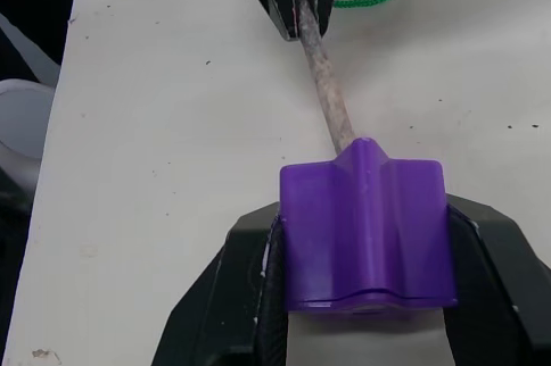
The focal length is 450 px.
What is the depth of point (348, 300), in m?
0.073
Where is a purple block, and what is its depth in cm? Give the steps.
Position in the image: (363, 214)
Edge pixels: (360, 139), (371, 308)
Span in the image = sqrt((371 - 360)**2 + (308 - 139)**2) = 169 px
Actual span ~ 2.9 cm
Distance = focal length * actual span / span in the image = 450 * 2.9 / 169 = 7.7 cm
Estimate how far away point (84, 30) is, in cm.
15.2
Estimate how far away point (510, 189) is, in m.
0.104
